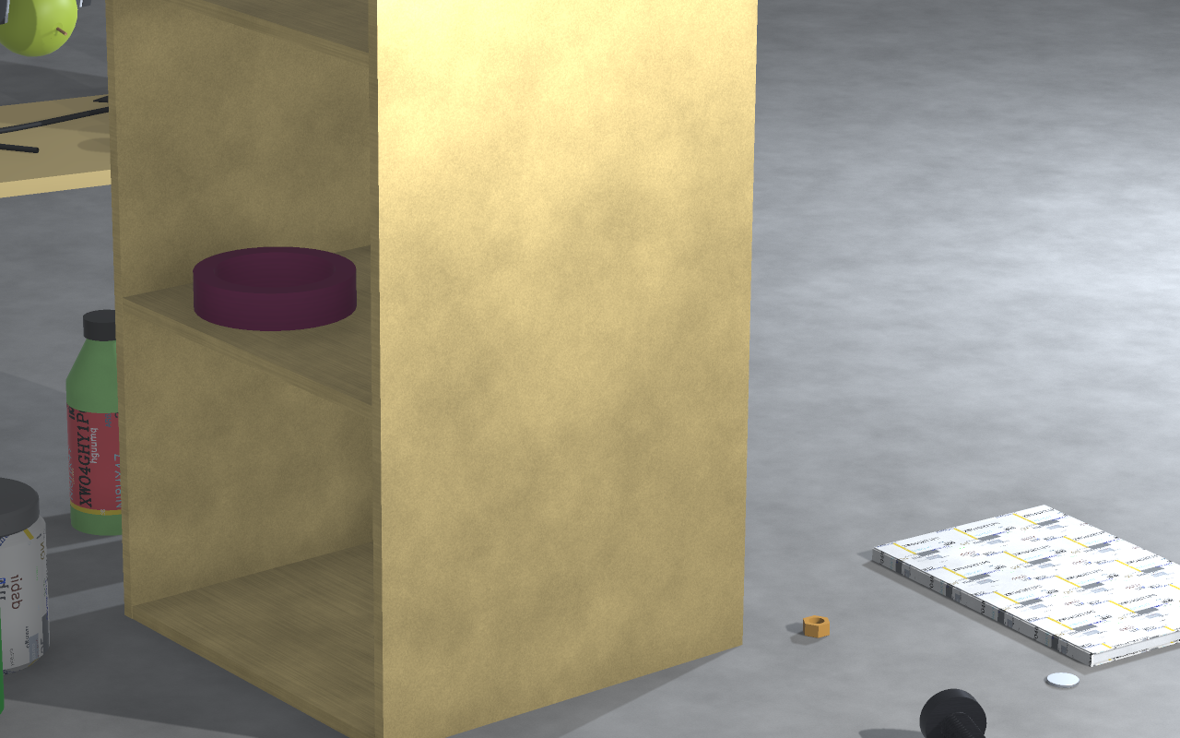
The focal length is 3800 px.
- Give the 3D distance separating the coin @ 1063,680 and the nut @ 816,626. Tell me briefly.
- The Euclidean distance from the coin @ 1063,680 to the nut @ 816,626 measures 17 cm.
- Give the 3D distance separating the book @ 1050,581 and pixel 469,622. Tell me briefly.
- The Euclidean distance from the book @ 1050,581 to pixel 469,622 measures 44 cm.
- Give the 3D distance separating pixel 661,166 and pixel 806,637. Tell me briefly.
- The Euclidean distance from pixel 661,166 to pixel 806,637 measures 35 cm.
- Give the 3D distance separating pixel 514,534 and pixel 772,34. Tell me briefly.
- The Euclidean distance from pixel 514,534 to pixel 772,34 measures 183 cm.
